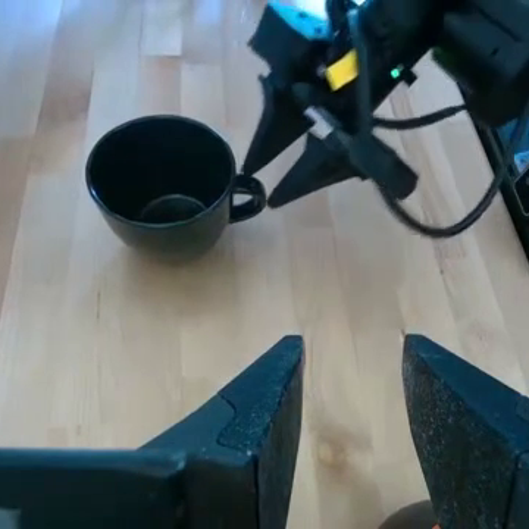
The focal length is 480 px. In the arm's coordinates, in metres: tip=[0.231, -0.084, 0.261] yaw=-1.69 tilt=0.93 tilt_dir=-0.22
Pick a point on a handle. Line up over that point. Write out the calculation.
Handle: pixel (249, 185)
Where the gripper would land: (270, 503)
Offset right in the image ≈ -0.034 m
Offset up in the image ≈ 0.231 m
Image right, in the arm's axes = (cos(yaw), sin(yaw)) = (cos(-1.69), sin(-1.69)) = (-0.119, -0.993)
Image up, in the arm's axes = (-sin(yaw), cos(yaw)) = (0.993, -0.119)
Move = offset right * image right + offset up * image up = -0.034 * (-0.119, -0.993) + 0.231 * (0.993, -0.119) = (0.233, 0.006) m
New position = tip + move = (0.231, -0.084) + (0.233, 0.006) = (0.464, -0.078) m
Length of the move = sqrt(0.233^2 + 0.006^2) = 0.233 m
Lined up to begin with (within 0.02 m)? 0.233 >= 0.02, so no
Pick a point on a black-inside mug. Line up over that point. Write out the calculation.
Black-inside mug: pixel (166, 182)
Where the gripper would land: (270, 503)
Offset right in the image ≈ -0.108 m
Offset up in the image ≈ 0.253 m
Image right, in the arm's axes = (cos(yaw), sin(yaw)) = (cos(-1.69), sin(-1.69)) = (-0.119, -0.993)
Image up, in the arm's axes = (-sin(yaw), cos(yaw)) = (0.993, -0.119)
Move = offset right * image right + offset up * image up = -0.108 * (-0.119, -0.993) + 0.253 * (0.993, -0.119) = (0.264, 0.077) m
New position = tip + move = (0.231, -0.084) + (0.264, 0.077) = (0.495, -0.007) m
Length of the move = sqrt(0.264^2 + 0.077^2) = 0.275 m
Lined up to begin with (within 0.02 m)? 0.275 >= 0.02, so no
